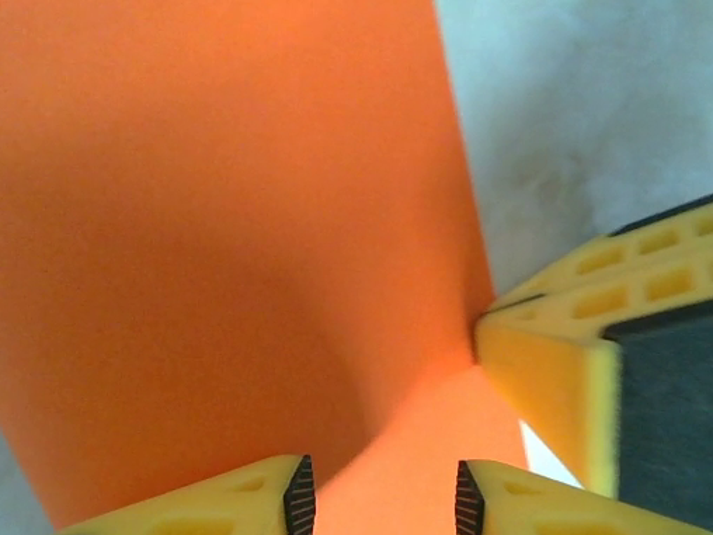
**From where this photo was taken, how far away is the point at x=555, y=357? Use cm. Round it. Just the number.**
9

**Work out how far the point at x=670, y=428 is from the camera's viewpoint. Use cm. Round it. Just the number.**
9

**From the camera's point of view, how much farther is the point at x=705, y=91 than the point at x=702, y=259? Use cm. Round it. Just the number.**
6

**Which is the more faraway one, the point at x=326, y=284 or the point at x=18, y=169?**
point at x=326, y=284

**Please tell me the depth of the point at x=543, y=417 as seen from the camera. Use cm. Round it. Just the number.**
10

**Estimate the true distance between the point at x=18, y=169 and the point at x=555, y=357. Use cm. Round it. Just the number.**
9

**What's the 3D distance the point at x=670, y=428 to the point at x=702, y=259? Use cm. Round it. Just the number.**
3

